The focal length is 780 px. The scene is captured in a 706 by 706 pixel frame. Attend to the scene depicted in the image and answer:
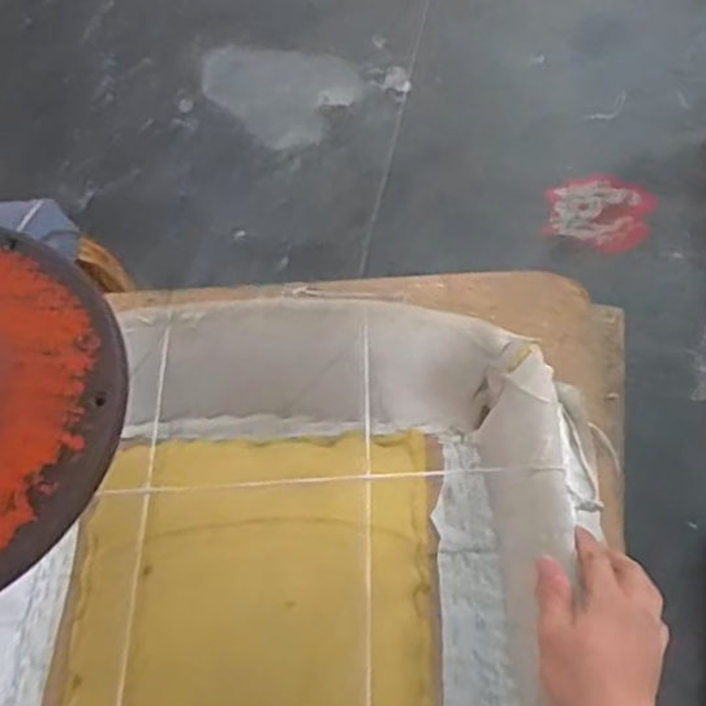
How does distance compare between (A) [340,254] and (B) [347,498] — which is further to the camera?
(A) [340,254]

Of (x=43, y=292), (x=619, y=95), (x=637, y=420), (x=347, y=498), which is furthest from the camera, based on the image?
(x=619, y=95)

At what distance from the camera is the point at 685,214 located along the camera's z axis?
198.3 centimetres

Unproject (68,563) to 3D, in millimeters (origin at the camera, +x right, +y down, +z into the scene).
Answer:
(-248, 187, 717)

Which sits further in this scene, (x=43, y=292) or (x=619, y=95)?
(x=619, y=95)

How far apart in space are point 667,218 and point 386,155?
0.80 m

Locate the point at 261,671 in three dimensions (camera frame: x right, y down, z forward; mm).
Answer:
(-71, 254, 618)

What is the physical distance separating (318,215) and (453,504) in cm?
156.2

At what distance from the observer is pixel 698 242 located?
194.5cm

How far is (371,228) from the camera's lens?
2.13 m

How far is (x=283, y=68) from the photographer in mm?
2474

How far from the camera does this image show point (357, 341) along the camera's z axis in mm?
723

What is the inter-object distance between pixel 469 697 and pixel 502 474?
0.605 ft

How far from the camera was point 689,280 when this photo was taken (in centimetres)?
193.9

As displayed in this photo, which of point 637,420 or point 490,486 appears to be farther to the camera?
point 637,420

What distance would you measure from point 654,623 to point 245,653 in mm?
325

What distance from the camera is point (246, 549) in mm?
672

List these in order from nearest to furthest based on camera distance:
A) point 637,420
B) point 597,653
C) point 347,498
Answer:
point 597,653, point 347,498, point 637,420

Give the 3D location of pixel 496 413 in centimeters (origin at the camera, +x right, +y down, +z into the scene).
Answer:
(13.1, 5.5, 68.6)

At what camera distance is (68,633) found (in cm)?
69.0

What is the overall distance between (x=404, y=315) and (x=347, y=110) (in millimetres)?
1799

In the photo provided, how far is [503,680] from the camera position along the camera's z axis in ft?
2.01

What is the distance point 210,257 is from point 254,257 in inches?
4.58
